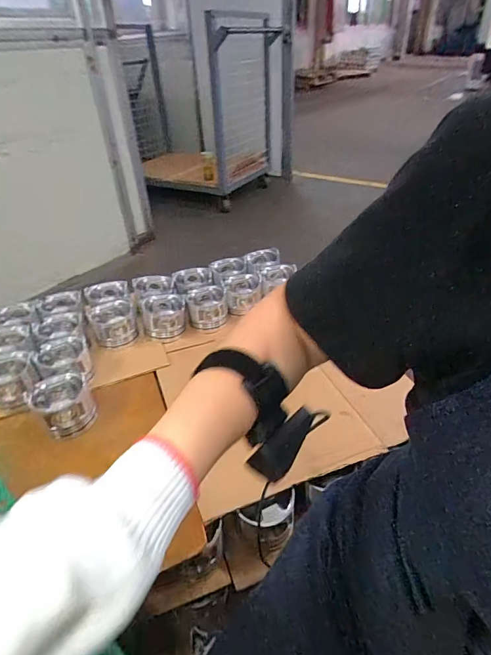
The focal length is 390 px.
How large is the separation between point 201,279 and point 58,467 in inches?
24.48

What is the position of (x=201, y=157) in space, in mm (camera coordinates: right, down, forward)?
(-307, -1197, 2716)

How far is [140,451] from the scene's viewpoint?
0.265m

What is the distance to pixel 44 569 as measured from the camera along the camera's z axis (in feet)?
0.634

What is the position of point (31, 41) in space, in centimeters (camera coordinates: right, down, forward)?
(-81.1, -108.5, 146.6)

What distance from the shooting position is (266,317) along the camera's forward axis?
0.323 metres

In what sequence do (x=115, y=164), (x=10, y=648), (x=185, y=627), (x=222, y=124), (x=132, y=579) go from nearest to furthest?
(x=10, y=648) < (x=132, y=579) < (x=185, y=627) < (x=115, y=164) < (x=222, y=124)

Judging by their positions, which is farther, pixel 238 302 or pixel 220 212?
pixel 220 212

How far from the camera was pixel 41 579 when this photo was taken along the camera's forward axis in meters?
0.190

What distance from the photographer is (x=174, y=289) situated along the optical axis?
1.148 meters

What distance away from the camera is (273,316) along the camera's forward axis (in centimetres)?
32.3

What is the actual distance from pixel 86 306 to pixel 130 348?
0.189 m

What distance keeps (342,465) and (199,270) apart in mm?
703

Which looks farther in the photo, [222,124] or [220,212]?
[220,212]

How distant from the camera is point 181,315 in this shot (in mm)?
1028

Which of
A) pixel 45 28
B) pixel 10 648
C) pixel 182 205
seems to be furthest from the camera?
pixel 182 205

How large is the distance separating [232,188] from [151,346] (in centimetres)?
190.5

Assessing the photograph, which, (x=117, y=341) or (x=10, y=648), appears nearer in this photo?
(x=10, y=648)

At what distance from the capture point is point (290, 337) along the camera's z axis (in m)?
0.325

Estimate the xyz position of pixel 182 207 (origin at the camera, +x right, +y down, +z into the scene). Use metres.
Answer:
(-0.425, -0.818, 2.627)

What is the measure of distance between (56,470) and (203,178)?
229.8cm

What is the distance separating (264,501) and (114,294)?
0.736 m

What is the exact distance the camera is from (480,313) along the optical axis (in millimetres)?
588
